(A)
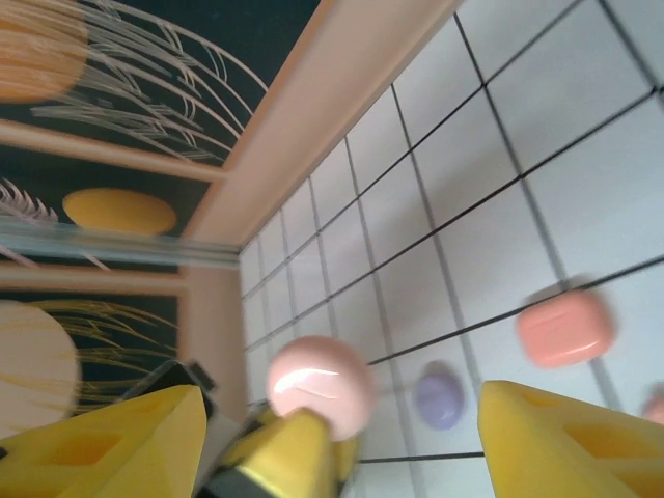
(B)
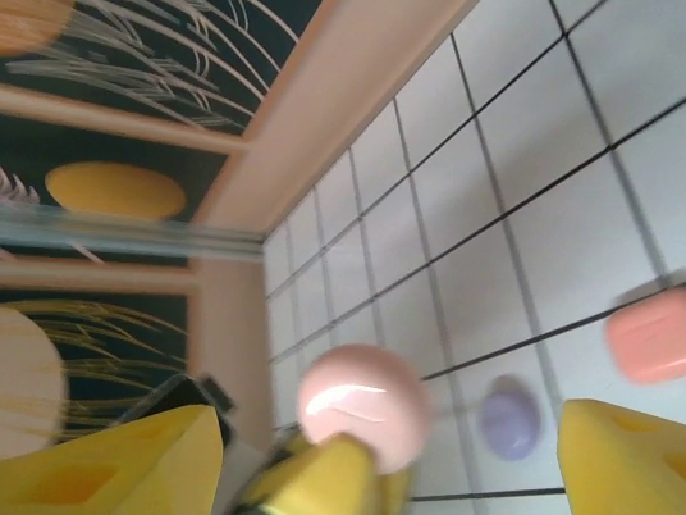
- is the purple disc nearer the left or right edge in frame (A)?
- right
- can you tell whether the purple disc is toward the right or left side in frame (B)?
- right
